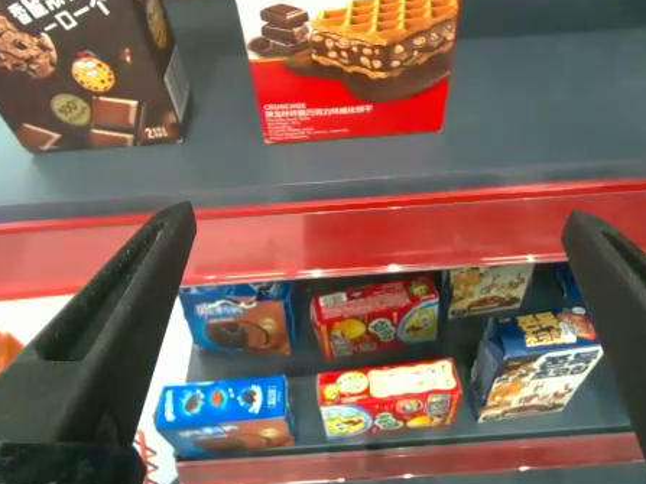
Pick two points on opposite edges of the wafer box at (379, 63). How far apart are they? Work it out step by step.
True size ≈ 9.8 cm
Edges: (250, 63), (451, 63)
Size in the image = 451 - 250 = 201 px
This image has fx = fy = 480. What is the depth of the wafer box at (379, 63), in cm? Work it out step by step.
Depth = focal length · true size / size in the image = 480 · 9.8 / 201 = 23.4 cm
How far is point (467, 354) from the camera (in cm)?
57.3
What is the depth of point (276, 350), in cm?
59.6
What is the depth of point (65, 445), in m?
0.067
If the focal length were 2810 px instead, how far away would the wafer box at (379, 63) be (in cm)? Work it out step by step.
Depth = focal length · true size / size in the image = 2810 · 9.8 / 201 = 137.0 cm
